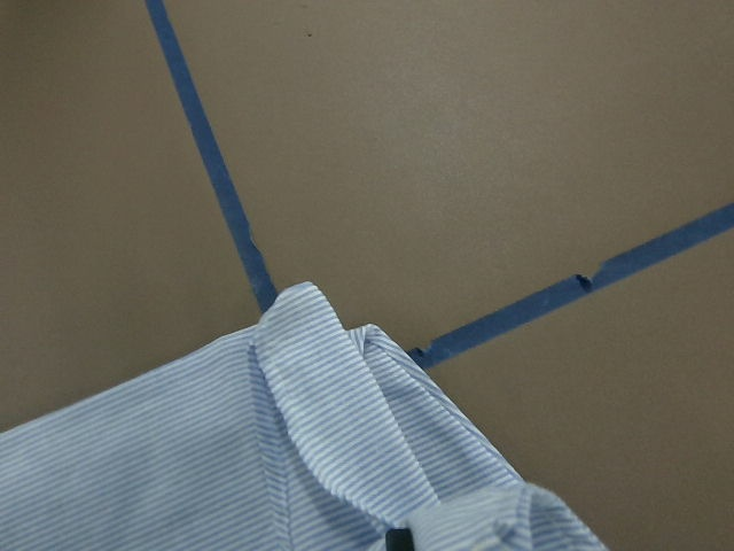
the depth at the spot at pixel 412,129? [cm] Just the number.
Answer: 26.0
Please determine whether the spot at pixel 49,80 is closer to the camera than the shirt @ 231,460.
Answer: no
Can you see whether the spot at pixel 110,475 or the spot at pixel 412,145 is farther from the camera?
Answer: spot at pixel 412,145
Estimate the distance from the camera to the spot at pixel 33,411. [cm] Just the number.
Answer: 23.3
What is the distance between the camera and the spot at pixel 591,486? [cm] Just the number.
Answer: 19.4
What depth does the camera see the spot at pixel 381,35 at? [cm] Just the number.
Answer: 28.3
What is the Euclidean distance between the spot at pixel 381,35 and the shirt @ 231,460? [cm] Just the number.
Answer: 22.3
